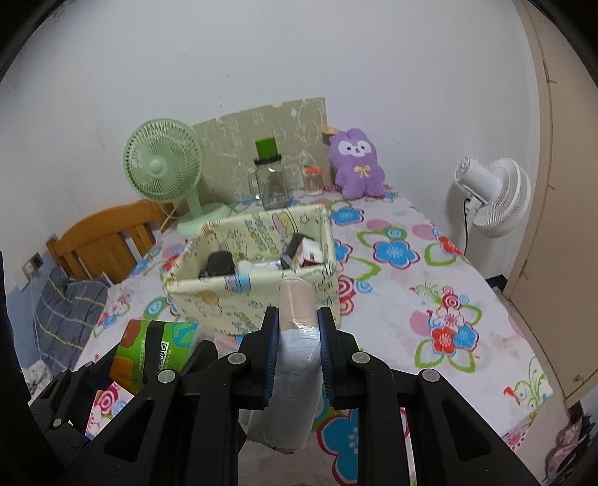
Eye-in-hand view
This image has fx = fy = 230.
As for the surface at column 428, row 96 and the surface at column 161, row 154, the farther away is the surface at column 428, row 96.
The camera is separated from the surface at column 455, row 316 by 23.6cm.
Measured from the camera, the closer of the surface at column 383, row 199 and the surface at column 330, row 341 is the surface at column 330, row 341.
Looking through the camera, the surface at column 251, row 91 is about 52.9cm away.
